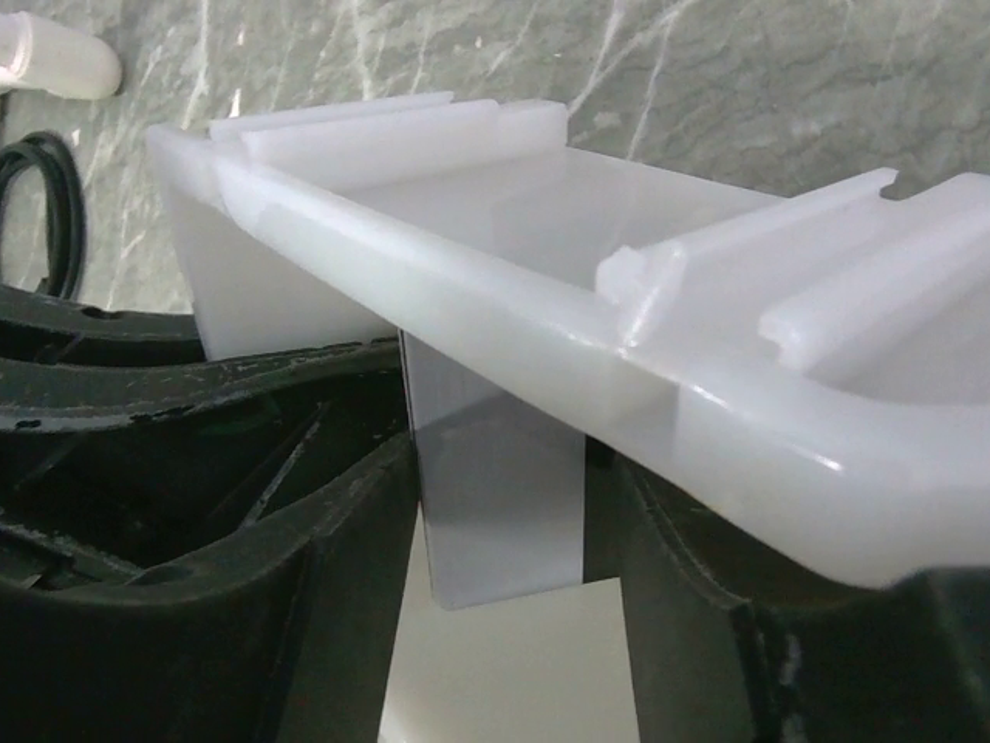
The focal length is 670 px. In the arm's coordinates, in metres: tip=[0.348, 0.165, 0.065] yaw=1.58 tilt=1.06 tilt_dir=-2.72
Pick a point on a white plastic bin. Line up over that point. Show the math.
White plastic bin: pixel (897, 386)
Where the gripper would land: (513, 452)
Offset right in the picture ≈ 0.082 m
Offset up in the picture ≈ 0.012 m
Picture right, in the arm's axes = (cos(yaw), sin(yaw)) = (cos(1.58), sin(1.58)) = (-0.009, 1.000)
Picture up, in the arm's axes = (-sin(yaw), cos(yaw)) = (-1.000, -0.009)
Move = offset right * picture right + offset up * picture up = 0.082 * (-0.009, 1.000) + 0.012 * (-1.000, -0.009) = (-0.013, 0.082) m
Goal = tip + move = (0.348, 0.165) + (-0.013, 0.082) = (0.335, 0.247) m
Length of the move = sqrt((-0.013)^2 + 0.082^2) = 0.083 m
Already lined up (within 0.02 m)? 0.083 >= 0.02, so no
